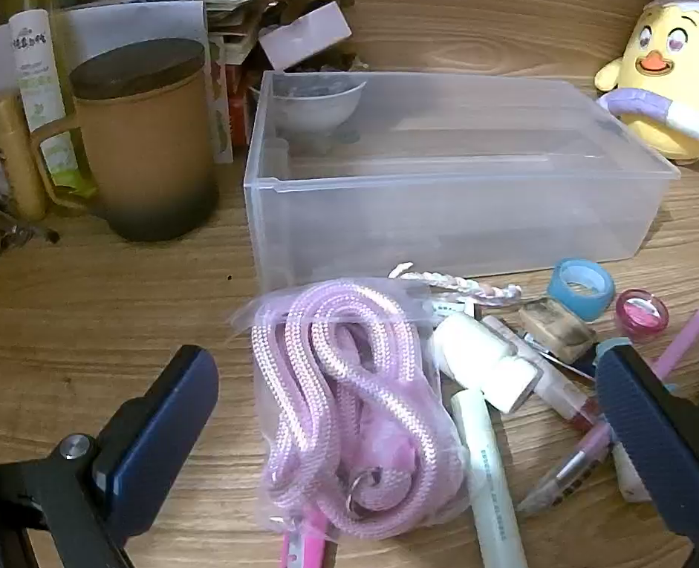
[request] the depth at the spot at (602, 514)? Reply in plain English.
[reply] Looking through the camera, the spot at (602, 514) is about 0.156 m away.
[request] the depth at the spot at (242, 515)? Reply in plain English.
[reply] Looking through the camera, the spot at (242, 515) is about 0.166 m away.
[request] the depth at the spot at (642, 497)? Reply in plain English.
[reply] Looking through the camera, the spot at (642, 497) is about 0.152 m away.
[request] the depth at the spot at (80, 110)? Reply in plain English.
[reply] Looking through the camera, the spot at (80, 110) is about 0.217 m away.
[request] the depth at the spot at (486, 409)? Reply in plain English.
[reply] Looking through the camera, the spot at (486, 409) is about 0.187 m away.
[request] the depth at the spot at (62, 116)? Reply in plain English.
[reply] Looking through the camera, the spot at (62, 116) is about 0.251 m away.
